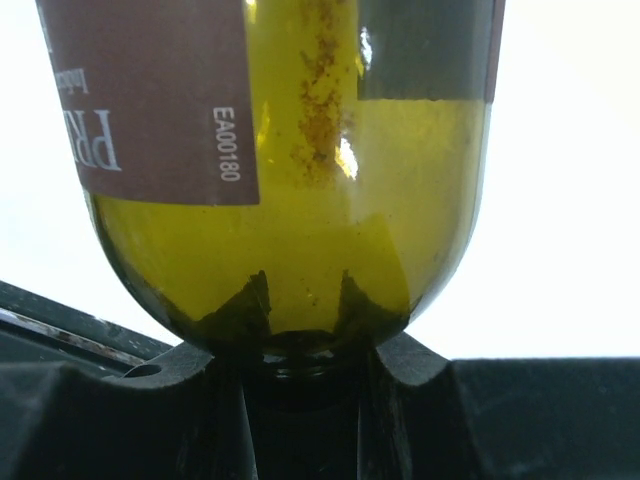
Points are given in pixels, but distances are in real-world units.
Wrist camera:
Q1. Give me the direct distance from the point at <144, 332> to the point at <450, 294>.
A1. Looks like 190 mm.

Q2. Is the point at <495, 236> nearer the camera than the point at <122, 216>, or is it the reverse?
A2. The point at <122, 216> is in front.

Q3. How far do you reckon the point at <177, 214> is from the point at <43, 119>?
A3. Roughly 181 mm.

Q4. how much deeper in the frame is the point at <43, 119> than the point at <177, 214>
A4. Just about 129 mm.

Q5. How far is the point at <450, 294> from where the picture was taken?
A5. Roughly 241 mm from the viewpoint.

